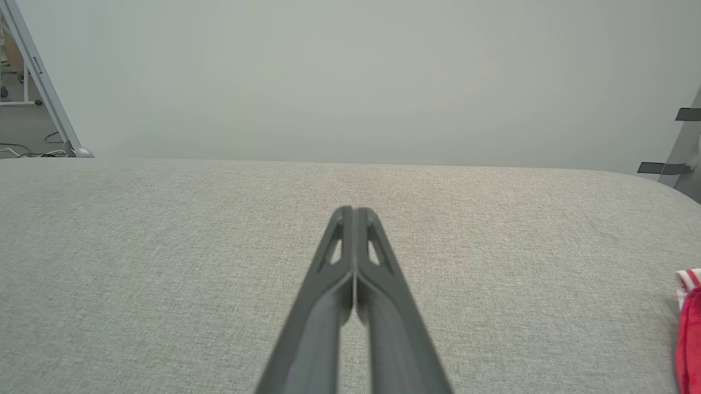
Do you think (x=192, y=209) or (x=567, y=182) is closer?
(x=192, y=209)

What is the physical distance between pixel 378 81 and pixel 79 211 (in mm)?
456

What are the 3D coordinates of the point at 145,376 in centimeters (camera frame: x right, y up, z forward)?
(-12.9, -11.3, 22.4)

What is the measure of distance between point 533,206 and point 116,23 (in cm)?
74.0

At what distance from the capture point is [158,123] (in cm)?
74.1

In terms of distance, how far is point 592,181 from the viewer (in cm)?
42.7

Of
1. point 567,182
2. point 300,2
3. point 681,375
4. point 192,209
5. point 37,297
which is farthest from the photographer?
point 300,2

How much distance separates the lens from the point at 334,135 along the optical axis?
0.674 meters

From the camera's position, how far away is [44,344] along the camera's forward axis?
242 mm

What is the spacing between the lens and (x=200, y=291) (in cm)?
27.8

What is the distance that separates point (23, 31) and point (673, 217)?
3.596 ft

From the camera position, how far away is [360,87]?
2.006 feet

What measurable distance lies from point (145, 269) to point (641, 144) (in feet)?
2.327

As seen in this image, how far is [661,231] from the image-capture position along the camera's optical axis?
34.0 cm

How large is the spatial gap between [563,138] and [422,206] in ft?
1.218

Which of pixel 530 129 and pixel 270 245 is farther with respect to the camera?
pixel 530 129

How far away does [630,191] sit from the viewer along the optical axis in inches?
15.99

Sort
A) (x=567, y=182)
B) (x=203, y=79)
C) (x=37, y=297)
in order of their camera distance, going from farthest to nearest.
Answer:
(x=203, y=79) → (x=567, y=182) → (x=37, y=297)

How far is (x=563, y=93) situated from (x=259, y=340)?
55.9cm

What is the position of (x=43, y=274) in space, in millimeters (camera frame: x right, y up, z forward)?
(-263, -67, 298)

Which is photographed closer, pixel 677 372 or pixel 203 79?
pixel 677 372

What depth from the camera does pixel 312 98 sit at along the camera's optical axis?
640mm

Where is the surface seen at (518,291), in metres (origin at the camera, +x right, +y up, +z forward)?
(0.126, -0.071, 0.275)
